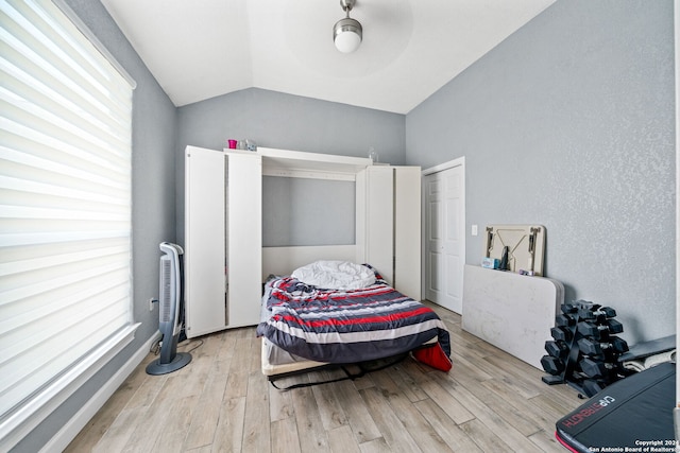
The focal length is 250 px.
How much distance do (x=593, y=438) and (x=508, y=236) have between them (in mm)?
2241

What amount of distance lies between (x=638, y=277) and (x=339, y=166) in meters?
2.89

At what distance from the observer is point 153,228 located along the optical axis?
2.47 meters

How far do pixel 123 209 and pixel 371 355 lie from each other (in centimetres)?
217

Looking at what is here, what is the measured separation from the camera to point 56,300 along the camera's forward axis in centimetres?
132

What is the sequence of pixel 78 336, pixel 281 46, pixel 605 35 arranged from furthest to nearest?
pixel 281 46, pixel 605 35, pixel 78 336

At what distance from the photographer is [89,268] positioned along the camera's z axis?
1.57 m

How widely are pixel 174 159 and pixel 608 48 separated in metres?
4.23

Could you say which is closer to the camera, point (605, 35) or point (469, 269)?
point (605, 35)

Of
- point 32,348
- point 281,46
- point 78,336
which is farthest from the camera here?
point 281,46

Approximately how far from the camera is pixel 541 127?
7.42ft

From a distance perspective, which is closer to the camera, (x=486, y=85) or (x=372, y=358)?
(x=372, y=358)

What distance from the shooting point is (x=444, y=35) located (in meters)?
2.50

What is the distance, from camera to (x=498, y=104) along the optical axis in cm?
265

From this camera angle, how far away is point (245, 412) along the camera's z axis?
160 cm

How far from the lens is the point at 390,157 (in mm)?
4156

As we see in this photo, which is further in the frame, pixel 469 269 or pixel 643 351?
pixel 469 269

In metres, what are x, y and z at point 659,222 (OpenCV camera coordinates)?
(2.02, -0.03, 1.59)

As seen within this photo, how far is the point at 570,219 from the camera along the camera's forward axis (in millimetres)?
2059

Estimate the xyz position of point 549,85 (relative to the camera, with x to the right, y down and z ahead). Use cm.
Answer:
(183, -123, 219)

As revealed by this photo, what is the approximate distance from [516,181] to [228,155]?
9.91ft

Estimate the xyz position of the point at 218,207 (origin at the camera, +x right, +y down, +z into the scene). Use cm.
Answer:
(-133, -21, 273)

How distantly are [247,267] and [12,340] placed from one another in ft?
5.96
